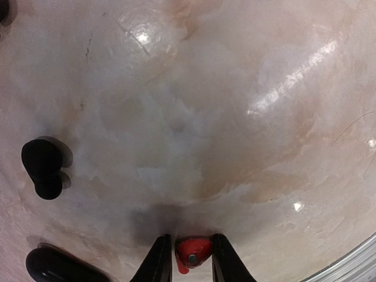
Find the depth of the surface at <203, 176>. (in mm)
Roughly 76 mm from the viewpoint.

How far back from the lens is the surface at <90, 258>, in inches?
The surface at <90, 258> sits about 4.2 in away.

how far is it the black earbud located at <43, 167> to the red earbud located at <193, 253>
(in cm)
Around 7.3 cm.

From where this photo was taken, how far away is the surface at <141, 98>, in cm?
The depth is 6.4 cm.

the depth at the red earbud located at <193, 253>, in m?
Estimated at 0.084 m.

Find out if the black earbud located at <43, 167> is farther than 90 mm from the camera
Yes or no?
No.

